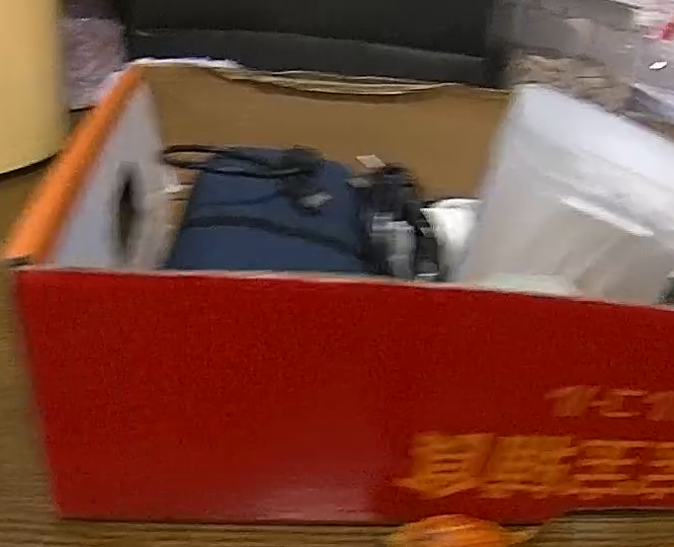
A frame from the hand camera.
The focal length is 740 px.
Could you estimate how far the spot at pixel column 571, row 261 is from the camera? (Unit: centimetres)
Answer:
20.4 centimetres
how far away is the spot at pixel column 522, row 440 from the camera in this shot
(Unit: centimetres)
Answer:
16.4 centimetres
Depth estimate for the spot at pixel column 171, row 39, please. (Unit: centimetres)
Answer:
50.5 centimetres
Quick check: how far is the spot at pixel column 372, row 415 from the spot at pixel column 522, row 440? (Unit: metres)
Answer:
0.038 metres
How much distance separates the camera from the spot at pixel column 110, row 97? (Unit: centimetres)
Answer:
26.3 centimetres
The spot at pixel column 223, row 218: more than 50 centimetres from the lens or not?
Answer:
no
